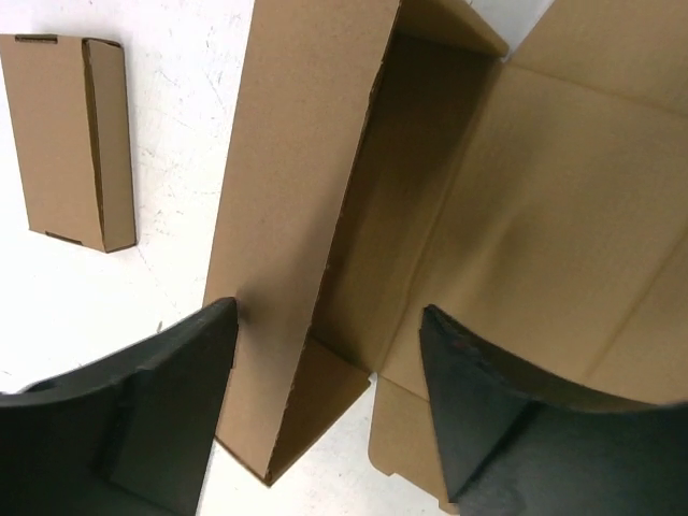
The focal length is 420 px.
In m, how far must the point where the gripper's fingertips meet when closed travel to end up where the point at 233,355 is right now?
0.035

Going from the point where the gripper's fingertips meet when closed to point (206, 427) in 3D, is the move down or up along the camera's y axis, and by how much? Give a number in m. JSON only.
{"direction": "down", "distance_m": 0.028}

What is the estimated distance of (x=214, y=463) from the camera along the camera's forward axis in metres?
0.332

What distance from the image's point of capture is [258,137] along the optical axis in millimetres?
125

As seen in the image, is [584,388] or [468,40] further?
[468,40]

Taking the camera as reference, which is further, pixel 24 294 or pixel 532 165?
pixel 24 294

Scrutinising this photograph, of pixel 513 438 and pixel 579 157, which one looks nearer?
pixel 513 438

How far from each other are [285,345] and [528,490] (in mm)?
89

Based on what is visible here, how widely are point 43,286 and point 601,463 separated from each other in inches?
16.97

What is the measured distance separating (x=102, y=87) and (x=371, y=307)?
0.674 feet

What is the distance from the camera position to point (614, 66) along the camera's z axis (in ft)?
0.518

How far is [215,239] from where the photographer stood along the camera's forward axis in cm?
14.5

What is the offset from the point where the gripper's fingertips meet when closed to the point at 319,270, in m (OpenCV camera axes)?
(-0.001, -0.015, -0.025)

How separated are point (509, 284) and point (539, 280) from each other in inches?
0.51

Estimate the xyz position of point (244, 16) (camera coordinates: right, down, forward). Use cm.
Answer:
(-5.0, -12.7, 21.7)

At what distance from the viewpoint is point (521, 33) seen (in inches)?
6.62

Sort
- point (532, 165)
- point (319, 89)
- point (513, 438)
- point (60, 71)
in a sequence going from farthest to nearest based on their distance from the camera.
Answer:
point (60, 71) > point (532, 165) > point (319, 89) > point (513, 438)

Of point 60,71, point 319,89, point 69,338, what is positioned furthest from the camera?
point 69,338

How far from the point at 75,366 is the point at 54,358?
31 millimetres

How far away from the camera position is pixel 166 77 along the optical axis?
0.816 ft

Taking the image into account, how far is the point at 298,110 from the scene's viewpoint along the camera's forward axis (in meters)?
0.115

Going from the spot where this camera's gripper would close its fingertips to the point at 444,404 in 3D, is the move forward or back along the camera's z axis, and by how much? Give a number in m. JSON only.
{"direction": "back", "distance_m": 0.041}

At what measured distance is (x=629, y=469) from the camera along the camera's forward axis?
4.4 centimetres

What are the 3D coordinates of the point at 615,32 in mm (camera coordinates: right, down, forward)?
(102, -85, 155)

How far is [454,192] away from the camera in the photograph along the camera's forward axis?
0.640 ft

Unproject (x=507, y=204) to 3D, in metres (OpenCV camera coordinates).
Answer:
(0.074, -0.026, 0.187)
